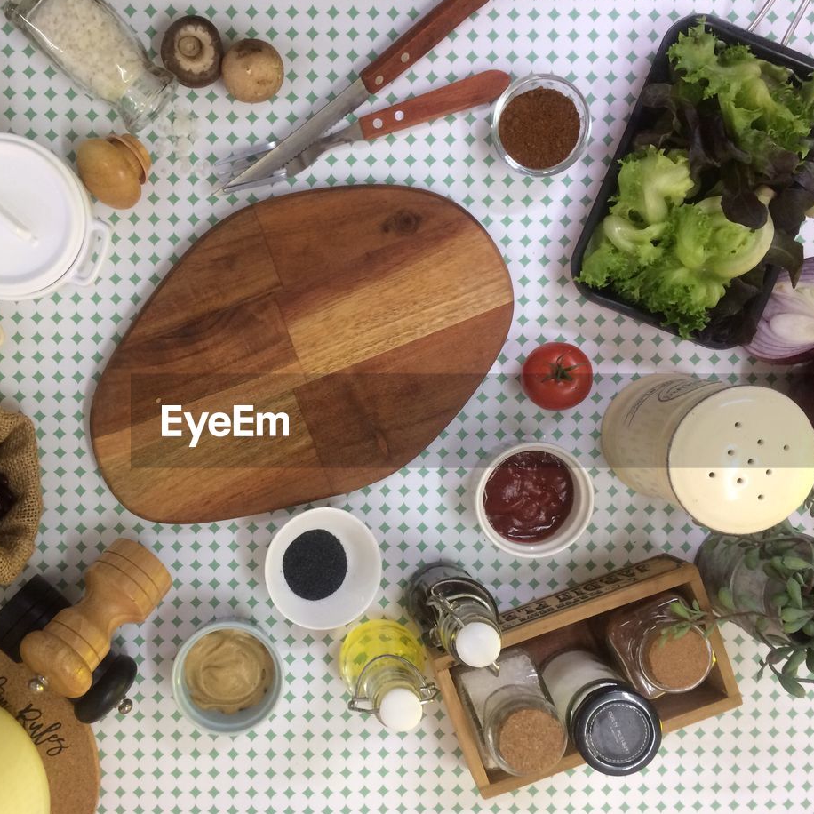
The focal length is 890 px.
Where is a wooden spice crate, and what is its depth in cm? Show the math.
Location: (585, 632)
Opposite edges: (448, 714), (707, 605)
Apparent size = sqrt((707 - 448)**2 + (714 - 605)**2) = 281 px
Physical size ~ 19.3 cm
Depth = focal length * physical size / apparent size = 890 * 19.3 / 281 = 61.1 cm
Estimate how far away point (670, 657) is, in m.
0.58
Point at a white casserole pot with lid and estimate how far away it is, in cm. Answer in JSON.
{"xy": [7, 217], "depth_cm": 57.0}
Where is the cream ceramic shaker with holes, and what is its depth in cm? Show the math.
Location: (714, 450)
Opposite edges: (604, 418), (813, 477)
Apparent size = sqrt((813 - 604)**2 + (477 - 418)**2) = 217 px
Physical size ~ 13.3 cm
Depth = focal length * physical size / apparent size = 890 * 13.3 / 217 = 54.5 cm
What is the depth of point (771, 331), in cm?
60.8
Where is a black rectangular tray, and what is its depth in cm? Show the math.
Location: (647, 119)
Opposite edges: (610, 307), (745, 30)
Apparent size = sqrt((745 - 610)**2 + (307 - 30)**2) = 308 px
Physical size ~ 20.7 cm
Depth = focal length * physical size / apparent size = 890 * 20.7 / 308 = 59.8 cm
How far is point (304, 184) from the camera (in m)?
0.62
